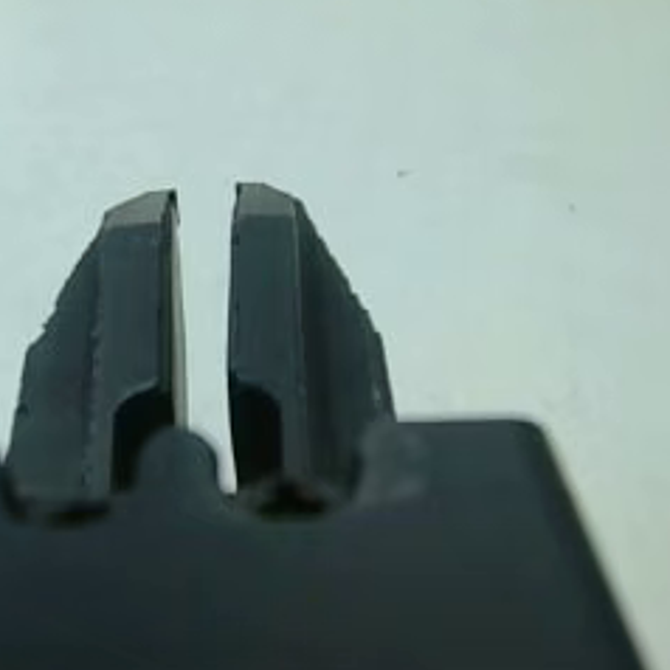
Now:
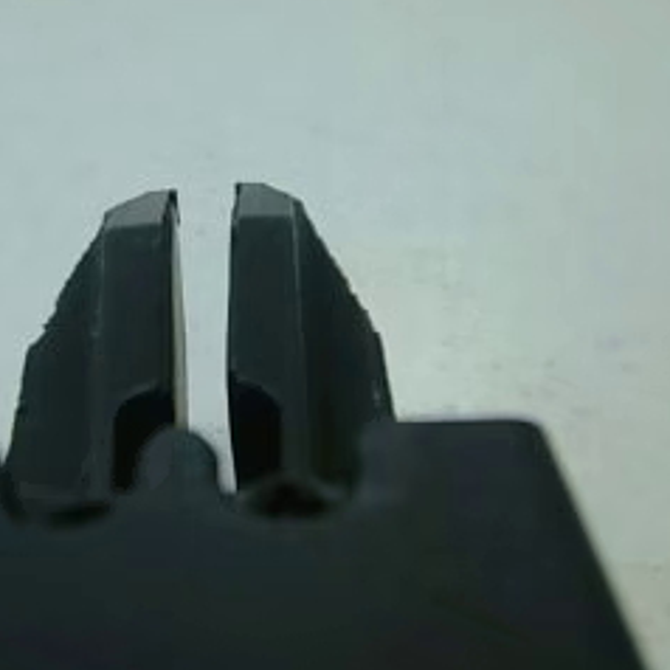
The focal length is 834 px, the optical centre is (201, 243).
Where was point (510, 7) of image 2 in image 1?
[637, 290]
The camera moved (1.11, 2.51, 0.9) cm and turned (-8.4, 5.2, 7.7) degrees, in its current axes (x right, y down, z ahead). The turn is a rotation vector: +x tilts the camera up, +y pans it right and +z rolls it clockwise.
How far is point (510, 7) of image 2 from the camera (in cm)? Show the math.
Match in image 1: (637, 290)
Lens distortion: small
Without the rotation = (637, 290) rotated by (8.4, -5.2, -7.7) degrees = (542, 116)
Shift in y = 116 - 7 = 109 px
Pixels from centre = 116 - 243 = -127 px
Depth = (focal length × move down - pixels from centre × move ahead) / shift = (834 × 2.51 - (-127) × 0.9) / 109 = (2093.34 - (-114.3)) / 109 = 2207.64 / 109 = 20.3 cm
